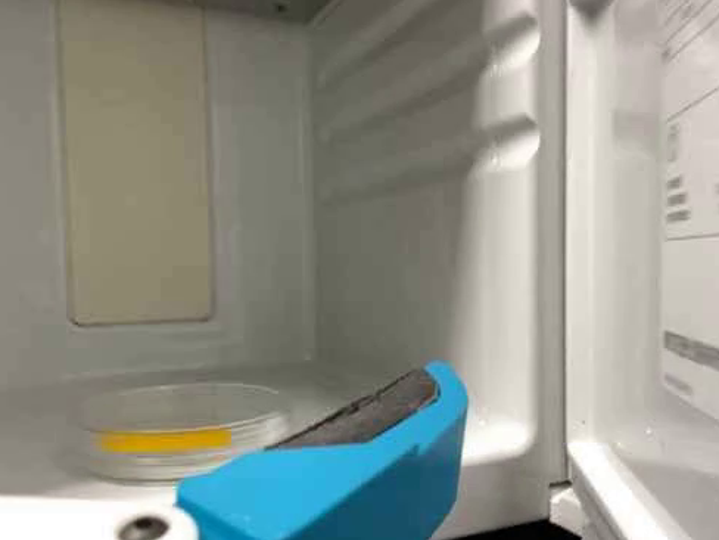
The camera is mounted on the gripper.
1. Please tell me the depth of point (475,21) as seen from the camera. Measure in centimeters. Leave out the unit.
32
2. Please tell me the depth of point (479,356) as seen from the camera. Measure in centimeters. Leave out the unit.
32
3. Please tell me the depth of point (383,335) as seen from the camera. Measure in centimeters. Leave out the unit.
42
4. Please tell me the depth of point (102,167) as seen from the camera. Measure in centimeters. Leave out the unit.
46
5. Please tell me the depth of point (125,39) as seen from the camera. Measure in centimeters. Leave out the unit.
47
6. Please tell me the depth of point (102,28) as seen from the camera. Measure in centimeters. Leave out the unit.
46
